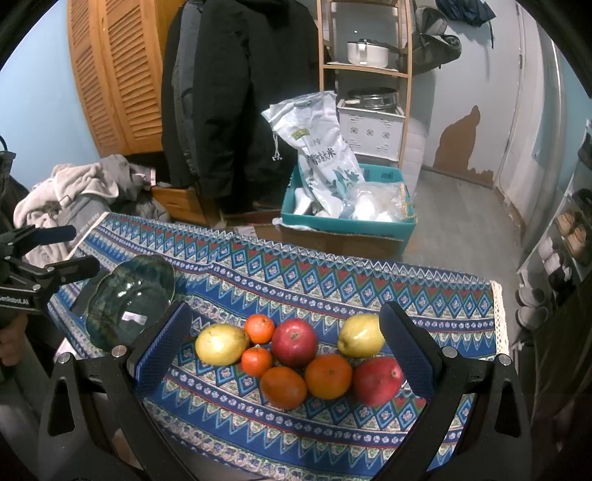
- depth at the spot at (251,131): 65 centimetres
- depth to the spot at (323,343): 34 centimetres
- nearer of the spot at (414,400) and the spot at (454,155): The spot at (414,400)
